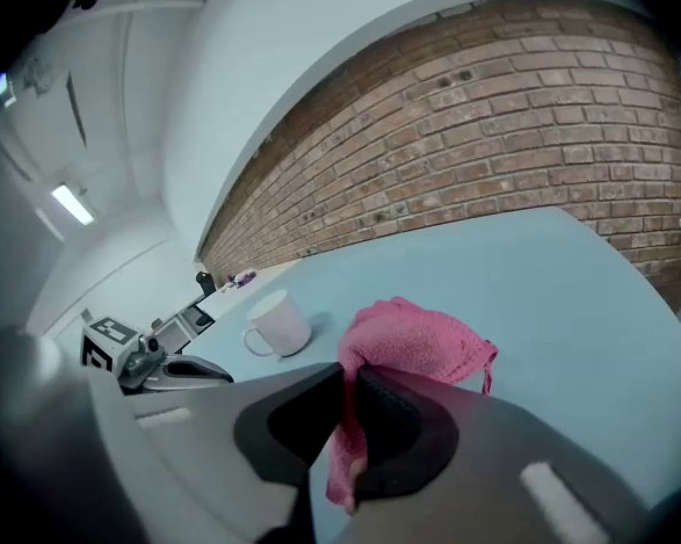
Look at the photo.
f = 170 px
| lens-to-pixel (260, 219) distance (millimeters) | 978 |
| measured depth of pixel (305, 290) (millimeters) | 505 |
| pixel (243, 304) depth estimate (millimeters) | 655 |
